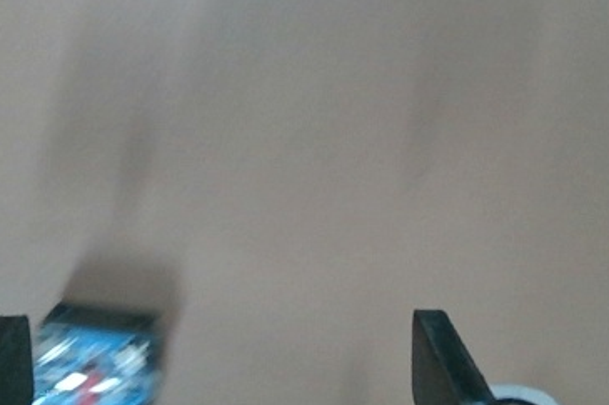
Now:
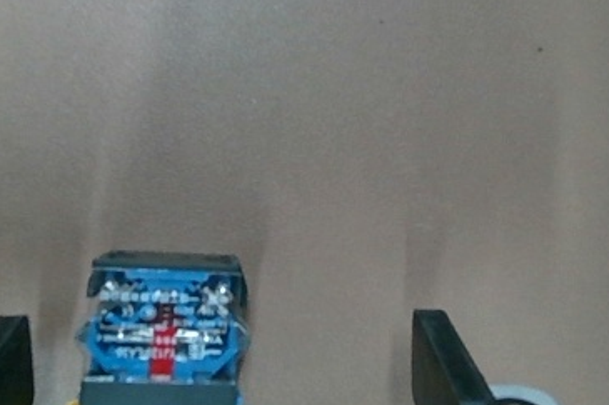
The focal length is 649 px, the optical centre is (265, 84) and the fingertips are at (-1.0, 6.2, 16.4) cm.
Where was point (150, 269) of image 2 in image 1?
[89, 327]
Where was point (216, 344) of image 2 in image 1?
[133, 389]
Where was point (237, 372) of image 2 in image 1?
out of view
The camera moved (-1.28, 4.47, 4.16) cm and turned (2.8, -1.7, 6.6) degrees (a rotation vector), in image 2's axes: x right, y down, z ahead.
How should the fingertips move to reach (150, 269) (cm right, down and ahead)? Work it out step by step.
Same point in image 1: (89, 327)
Lens distortion: small
Corrected for the turn = (89, 327) rotated by (-2.8, 1.7, -6.6) degrees = (137, 380)
Shift in y = 380 - 269 = 111 px
Pixels from centre = 380 - 84 = 296 px
Depth = (focal length × move down - pixels from centre × move ahead) / shift = (649 × 4.47 - 296 × 4.16) / 111 = (2901.03 - 1231.36) / 111 = 1669.67 / 111 = 15.0 cm
Right of the camera = (x - centre x) × depth / focal length = (150 - 265) × 15.0 / 649 = -2.7 cm
Down from the camera = (y - centre y) × depth / focal length = (269 - 84) × 15.0 / 649 = 4.3 cm
Offset = (right, down, depth) - fingertips = (-2.7, 4.3, 15.0) - (-1.0, 6.2, 16.4) = (-1.7, -1.9, -1.4) cm
Between the fingers? no
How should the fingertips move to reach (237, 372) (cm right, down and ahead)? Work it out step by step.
Same point in image 1: out of view, so can't triangulate
Depth ≈ 14.9 cm
Right of the camera = (x - centre x) × depth / focal length = (237 - 265) × 14.9 / 649 = -0.6 cm
Down from the camera = (y - centre y) × depth / focal length = (372 - 84) × 14.9 / 649 = 6.6 cm
Offset = (right, down, depth) - fingertips = (-0.6, 6.6, 14.9) - (-1.0, 6.2, 16.4) = (0.4, 0.4, -1.5) cm
Between the fingers? yes
